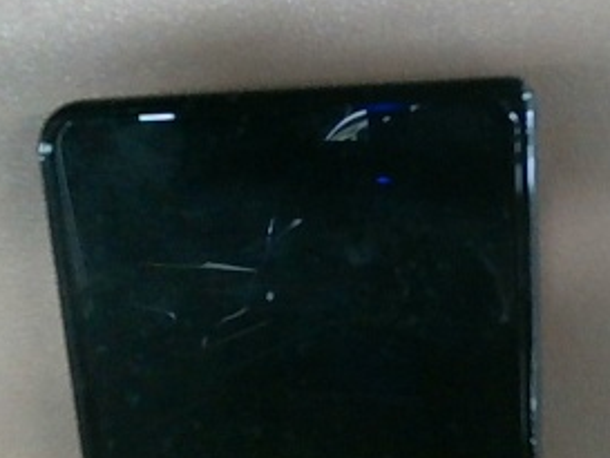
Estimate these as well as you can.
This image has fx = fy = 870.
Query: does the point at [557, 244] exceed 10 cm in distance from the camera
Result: Yes.
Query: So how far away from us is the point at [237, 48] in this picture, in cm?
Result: About 13 cm.
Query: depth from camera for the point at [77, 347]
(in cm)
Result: About 13 cm.
